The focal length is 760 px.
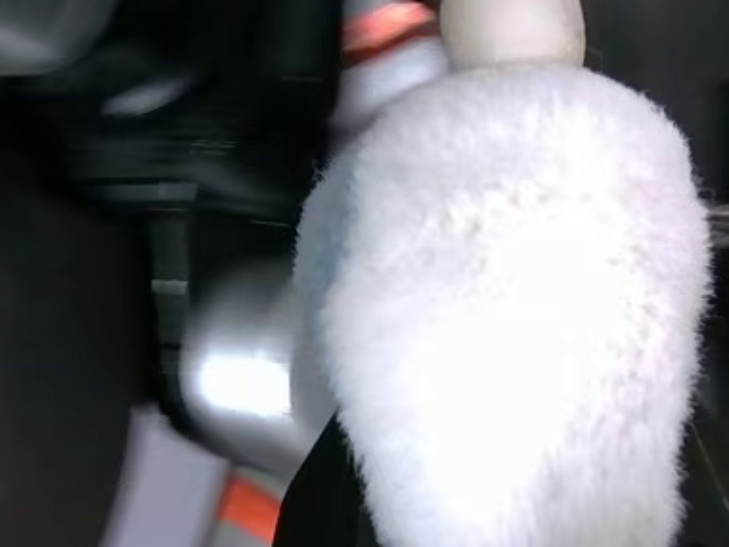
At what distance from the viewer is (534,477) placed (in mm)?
60

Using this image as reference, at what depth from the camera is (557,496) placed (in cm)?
6.0

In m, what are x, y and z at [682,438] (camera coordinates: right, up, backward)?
(0.031, -0.016, -0.072)

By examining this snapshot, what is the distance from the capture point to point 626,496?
61mm

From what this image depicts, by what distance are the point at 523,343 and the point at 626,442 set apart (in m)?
0.01

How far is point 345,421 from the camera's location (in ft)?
0.24

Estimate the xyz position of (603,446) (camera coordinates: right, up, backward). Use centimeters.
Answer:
(2.0, -1.4, -6.0)

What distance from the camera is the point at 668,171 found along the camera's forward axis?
6.8cm

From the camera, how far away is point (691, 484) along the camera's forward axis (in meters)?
0.07

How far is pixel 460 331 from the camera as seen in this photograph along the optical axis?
6.2 cm

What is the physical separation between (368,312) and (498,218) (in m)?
0.01

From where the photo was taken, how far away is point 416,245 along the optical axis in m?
0.07

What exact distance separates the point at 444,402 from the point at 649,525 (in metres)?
0.02

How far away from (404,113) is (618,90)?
0.83 inches

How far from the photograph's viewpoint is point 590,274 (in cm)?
6.2

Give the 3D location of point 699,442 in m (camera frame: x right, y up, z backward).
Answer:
(0.033, -0.017, -0.072)
